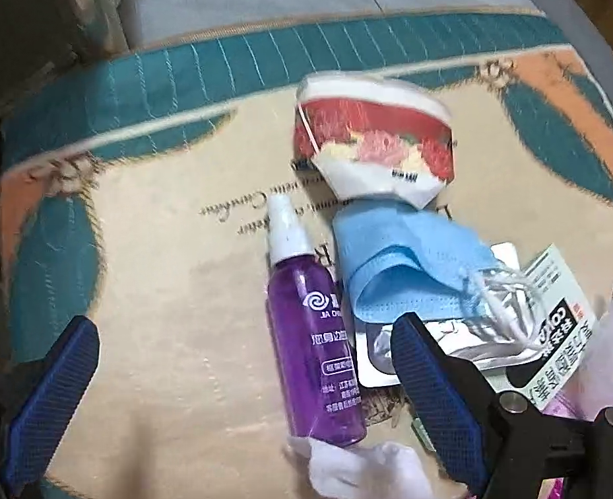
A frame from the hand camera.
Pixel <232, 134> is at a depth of 23 centimeters.
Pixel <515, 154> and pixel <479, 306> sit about 13 centimeters from each other.
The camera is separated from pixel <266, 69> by 25 centimeters.
